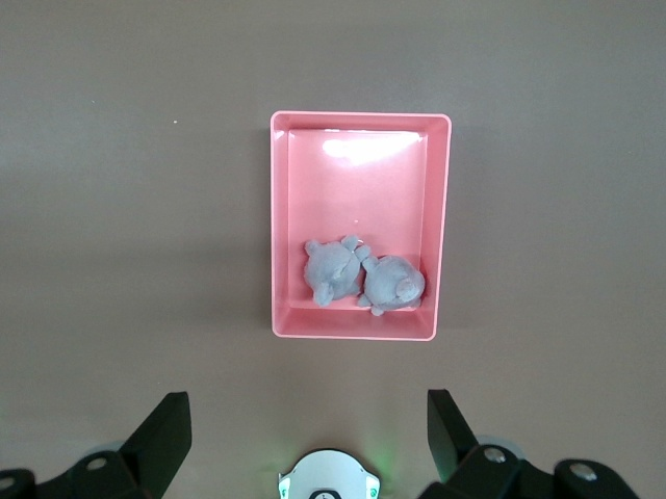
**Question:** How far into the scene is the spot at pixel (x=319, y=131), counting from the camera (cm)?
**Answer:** About 63.2 cm

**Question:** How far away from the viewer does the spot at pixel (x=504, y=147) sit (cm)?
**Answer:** About 63.0 cm

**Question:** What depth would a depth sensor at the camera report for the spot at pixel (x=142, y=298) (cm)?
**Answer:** About 69.4 cm

